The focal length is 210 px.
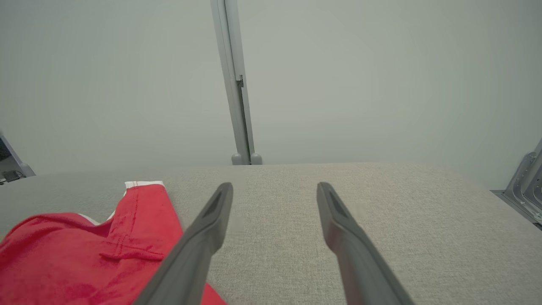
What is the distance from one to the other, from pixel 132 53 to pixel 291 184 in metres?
0.653

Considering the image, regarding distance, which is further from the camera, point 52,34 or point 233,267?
point 52,34

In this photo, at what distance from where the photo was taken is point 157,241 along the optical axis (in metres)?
0.236

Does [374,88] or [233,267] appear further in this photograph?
[374,88]

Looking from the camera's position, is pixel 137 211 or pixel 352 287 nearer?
pixel 352 287

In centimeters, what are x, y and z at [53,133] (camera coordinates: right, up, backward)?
(-85.1, 13.8, -78.7)

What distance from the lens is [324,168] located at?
0.408 m

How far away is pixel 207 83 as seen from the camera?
2.165ft

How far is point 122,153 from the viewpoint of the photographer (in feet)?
2.670

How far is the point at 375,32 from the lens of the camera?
549 mm

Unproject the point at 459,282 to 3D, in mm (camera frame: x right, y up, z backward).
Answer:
(191, -116, -202)

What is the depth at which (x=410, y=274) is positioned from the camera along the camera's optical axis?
0.213 m

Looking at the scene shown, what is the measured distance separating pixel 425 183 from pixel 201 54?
0.653 m

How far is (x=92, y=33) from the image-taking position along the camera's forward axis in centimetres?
60.5

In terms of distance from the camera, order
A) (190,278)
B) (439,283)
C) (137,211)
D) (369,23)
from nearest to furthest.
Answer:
(190,278) → (439,283) → (137,211) → (369,23)

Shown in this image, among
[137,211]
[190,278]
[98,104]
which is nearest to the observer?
[190,278]

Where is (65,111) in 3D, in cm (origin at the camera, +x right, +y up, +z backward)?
(-74.8, 20.9, -73.8)

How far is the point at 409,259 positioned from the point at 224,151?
0.663 metres

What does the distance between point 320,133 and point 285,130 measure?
4.71 inches

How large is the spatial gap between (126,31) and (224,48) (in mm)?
294

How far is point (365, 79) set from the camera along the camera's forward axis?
0.609 meters

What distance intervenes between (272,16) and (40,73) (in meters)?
0.801

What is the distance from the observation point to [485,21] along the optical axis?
1.654 feet
